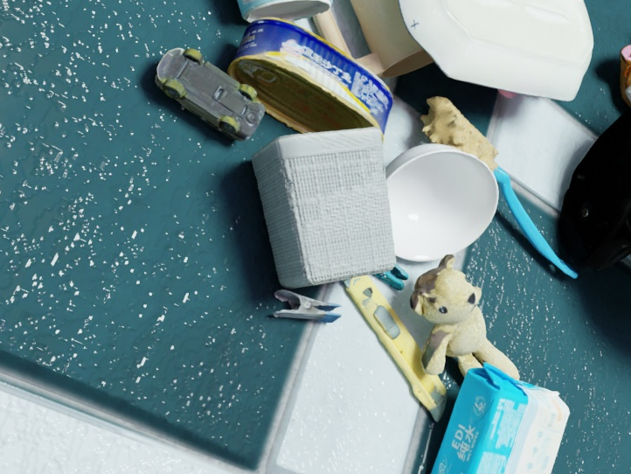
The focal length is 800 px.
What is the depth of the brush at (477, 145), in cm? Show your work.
Edge pixels: (422, 116), (577, 276)
True size across the line of sight ≈ 22.6 cm
Size in pixels = √((577 − 422)² + (276 − 116)²) = 223 px
Distance = focal length × true size ÷ size in pixels = 800 × 22.6 ÷ 223 = 81.1 cm
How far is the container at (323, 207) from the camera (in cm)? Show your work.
Edge pixels: (314, 132), (336, 282)
True size across the line of sight ≈ 12.2 cm
Size in pixels = √((336 − 314)² + (282 − 132)²) = 152 px
Distance = focal length × true size ÷ size in pixels = 800 × 12.2 ÷ 152 = 64.2 cm
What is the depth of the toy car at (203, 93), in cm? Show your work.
Edge pixels: (160, 59), (258, 126)
True size across the line of sight ≈ 9.5 cm
Size in pixels = √((258 − 160)² + (126 − 59)²) = 119 px
Distance = focal length × true size ÷ size in pixels = 800 × 9.5 ÷ 119 = 63.9 cm
